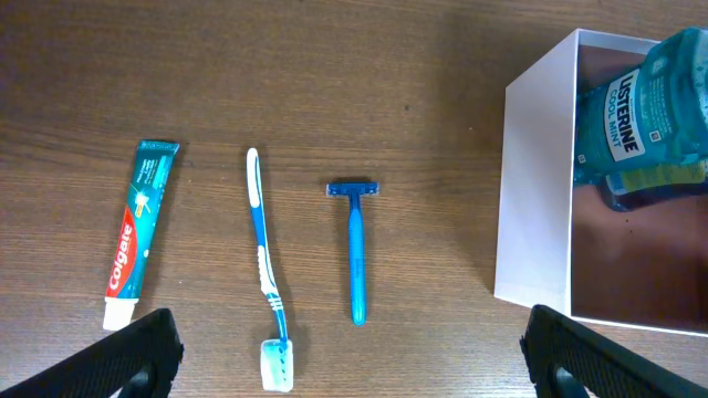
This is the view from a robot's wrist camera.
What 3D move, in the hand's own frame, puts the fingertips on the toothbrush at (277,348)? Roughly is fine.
Go 59 mm left, 150 mm down and 124 mm forward.
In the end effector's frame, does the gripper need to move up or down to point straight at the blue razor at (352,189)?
In the gripper's own frame, pointing straight at the blue razor at (352,189) requires the gripper to move down.
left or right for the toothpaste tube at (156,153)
Hmm, left.
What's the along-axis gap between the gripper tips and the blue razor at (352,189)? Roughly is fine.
Estimated 197 mm.
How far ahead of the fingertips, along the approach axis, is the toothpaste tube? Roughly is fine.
Around 200 mm forward.
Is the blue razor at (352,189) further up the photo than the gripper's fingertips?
Yes.
